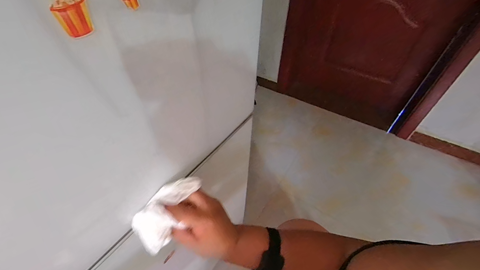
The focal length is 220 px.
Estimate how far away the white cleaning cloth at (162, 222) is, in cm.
31.5
